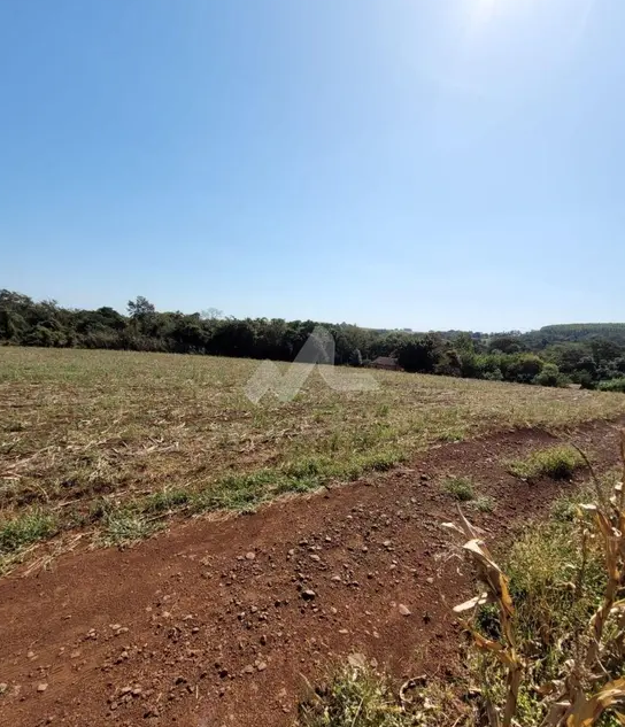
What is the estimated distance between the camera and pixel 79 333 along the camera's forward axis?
38510 millimetres

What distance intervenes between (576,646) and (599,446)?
687cm

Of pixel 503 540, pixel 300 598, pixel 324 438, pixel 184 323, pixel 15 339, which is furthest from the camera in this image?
pixel 184 323

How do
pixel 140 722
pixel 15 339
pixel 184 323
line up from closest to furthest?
pixel 140 722 → pixel 15 339 → pixel 184 323

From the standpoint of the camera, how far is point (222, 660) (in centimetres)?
213

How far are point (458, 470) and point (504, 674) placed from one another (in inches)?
131

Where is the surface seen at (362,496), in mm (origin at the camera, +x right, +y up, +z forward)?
(605, -1622, 4178)

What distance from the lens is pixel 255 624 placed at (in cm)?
240

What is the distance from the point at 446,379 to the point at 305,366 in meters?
9.63

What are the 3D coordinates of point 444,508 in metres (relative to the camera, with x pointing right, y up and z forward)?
(1.54, -1.71, 4.05)

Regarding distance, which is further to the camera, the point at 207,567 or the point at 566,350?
the point at 566,350

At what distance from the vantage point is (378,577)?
2.91 m

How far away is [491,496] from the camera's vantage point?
4407 mm

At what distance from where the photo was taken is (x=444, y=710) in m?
1.86

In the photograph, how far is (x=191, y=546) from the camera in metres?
3.19

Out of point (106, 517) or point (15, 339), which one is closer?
point (106, 517)

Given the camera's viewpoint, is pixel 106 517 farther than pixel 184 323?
No

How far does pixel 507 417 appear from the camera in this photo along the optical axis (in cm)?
860

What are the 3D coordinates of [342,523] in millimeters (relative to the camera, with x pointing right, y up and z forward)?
(319, -1682, 3616)

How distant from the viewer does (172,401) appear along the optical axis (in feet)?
31.4

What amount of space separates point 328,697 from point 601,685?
1.33 metres

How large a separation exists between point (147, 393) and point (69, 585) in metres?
8.52

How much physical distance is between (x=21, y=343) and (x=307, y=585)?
4244cm
